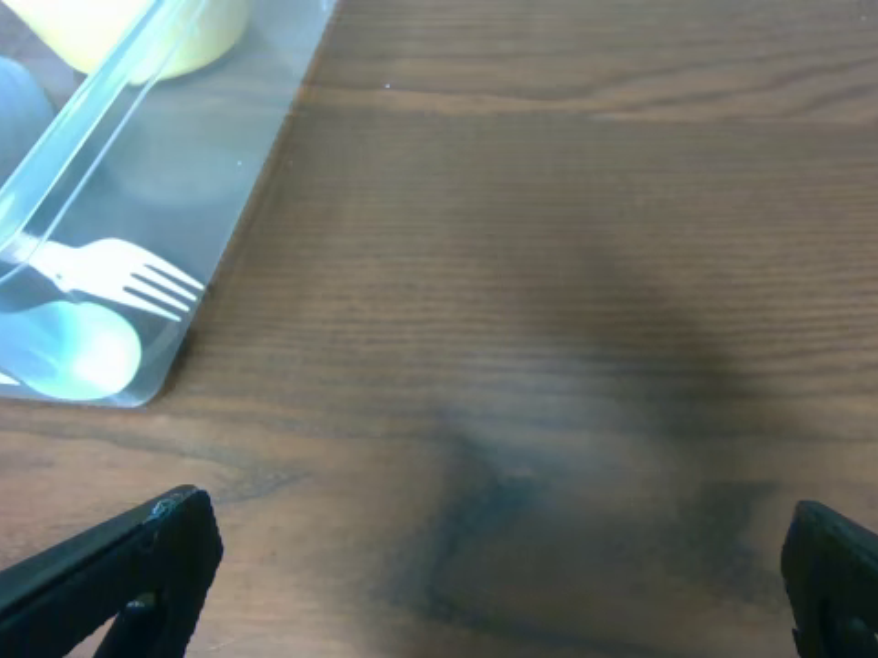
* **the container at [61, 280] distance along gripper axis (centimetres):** 8.1
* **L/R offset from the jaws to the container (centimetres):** left by 12.0
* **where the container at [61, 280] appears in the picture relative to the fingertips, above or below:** above
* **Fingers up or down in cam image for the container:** up
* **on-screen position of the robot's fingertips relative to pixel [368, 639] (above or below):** above
